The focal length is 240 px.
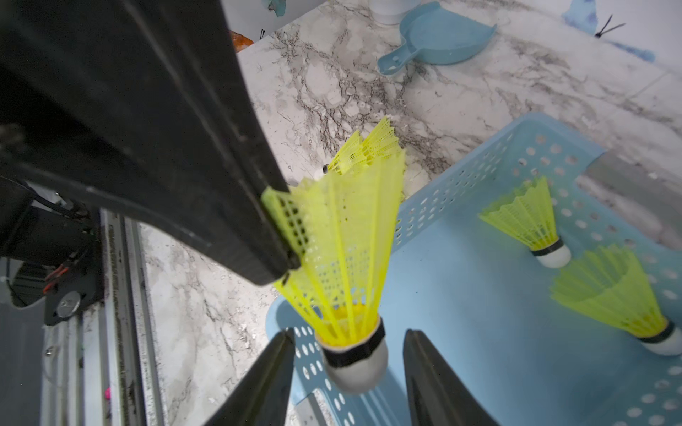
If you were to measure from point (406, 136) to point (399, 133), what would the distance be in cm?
1.0

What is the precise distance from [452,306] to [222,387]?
0.817 feet

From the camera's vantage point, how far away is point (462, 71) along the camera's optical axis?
363 mm

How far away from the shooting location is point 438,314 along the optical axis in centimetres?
23.6

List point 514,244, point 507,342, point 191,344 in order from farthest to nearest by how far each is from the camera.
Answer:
point 191,344 → point 514,244 → point 507,342

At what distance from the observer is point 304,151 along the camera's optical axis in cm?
35.5

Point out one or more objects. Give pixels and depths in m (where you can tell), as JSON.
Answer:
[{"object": "shuttlecock", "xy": [343, 240]}, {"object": "storage box", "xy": [461, 192], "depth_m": 0.255}]

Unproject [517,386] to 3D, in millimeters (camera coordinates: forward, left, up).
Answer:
(204, -150, -140)

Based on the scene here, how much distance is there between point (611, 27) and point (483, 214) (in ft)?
1.137

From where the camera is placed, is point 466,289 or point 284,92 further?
point 284,92

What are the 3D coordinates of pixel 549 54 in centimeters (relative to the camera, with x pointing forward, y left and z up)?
(34.8, -30.3, 21.5)

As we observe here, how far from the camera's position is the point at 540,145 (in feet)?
0.729

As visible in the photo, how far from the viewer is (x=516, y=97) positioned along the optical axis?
32.7 cm

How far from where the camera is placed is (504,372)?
210 mm

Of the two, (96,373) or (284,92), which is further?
(284,92)

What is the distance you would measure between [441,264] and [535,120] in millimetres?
151

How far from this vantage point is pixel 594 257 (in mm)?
216

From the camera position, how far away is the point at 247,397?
0.059m
